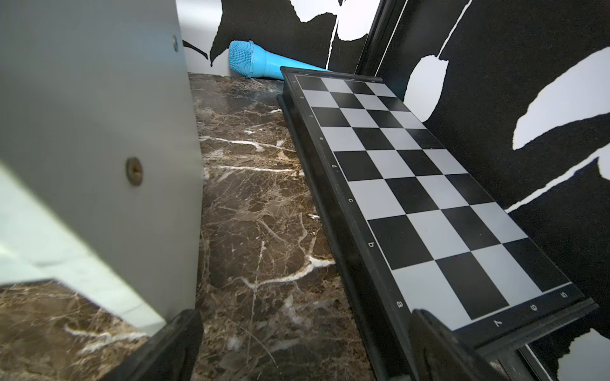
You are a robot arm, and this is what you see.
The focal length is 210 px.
What distance is the checkered board at (462, 265) from the robot's fingertips?
Answer:
roughly 142 millimetres
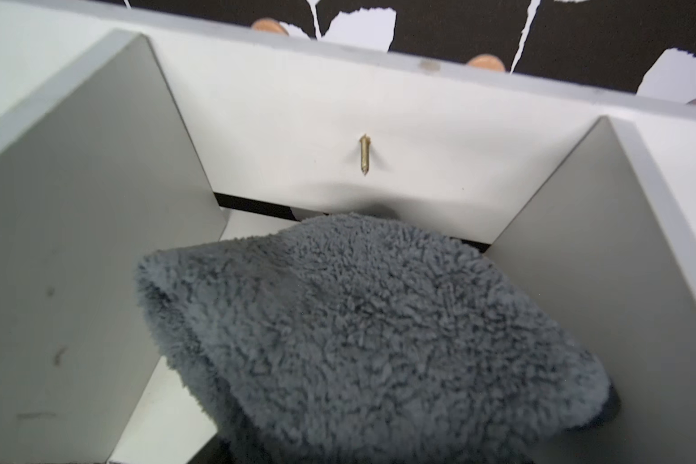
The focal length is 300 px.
What distance is the brass screw at (364, 139) from the robot's fingertips?
Answer:
roughly 108 millimetres
